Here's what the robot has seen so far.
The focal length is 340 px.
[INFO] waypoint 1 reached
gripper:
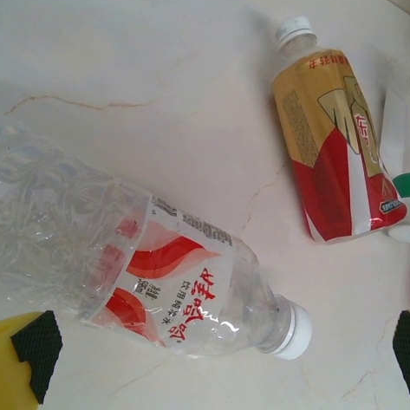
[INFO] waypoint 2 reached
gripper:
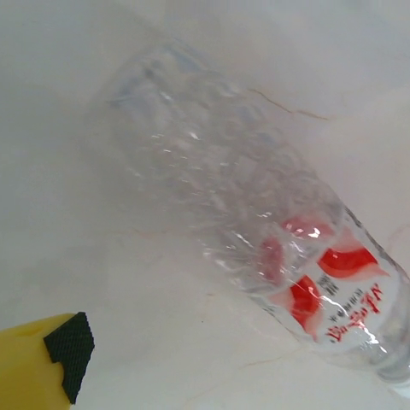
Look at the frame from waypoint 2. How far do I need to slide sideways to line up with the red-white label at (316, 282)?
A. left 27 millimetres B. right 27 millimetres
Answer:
B
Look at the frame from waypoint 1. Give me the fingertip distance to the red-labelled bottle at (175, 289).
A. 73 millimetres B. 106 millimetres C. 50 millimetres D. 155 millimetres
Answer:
C
